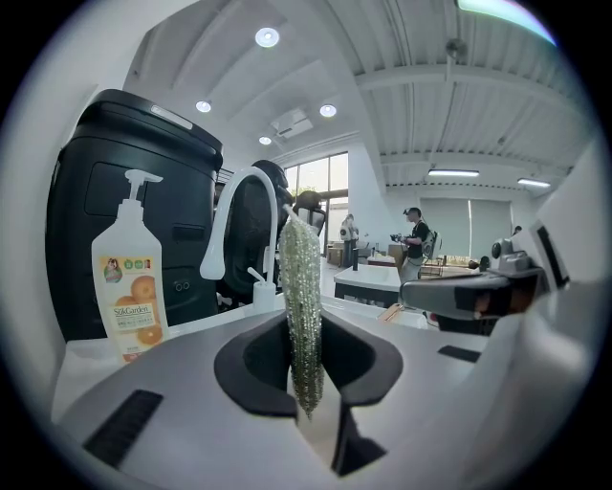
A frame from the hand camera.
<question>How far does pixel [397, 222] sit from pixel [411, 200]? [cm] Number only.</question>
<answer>85.8</answer>
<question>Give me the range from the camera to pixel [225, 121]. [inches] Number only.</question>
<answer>146.5</answer>
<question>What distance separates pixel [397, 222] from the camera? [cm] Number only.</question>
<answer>401.4</answer>
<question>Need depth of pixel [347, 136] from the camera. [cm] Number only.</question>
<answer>406.0</answer>
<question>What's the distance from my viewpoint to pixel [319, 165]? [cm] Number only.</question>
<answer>550.8</answer>
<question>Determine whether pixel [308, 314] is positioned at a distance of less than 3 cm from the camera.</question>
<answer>nope</answer>
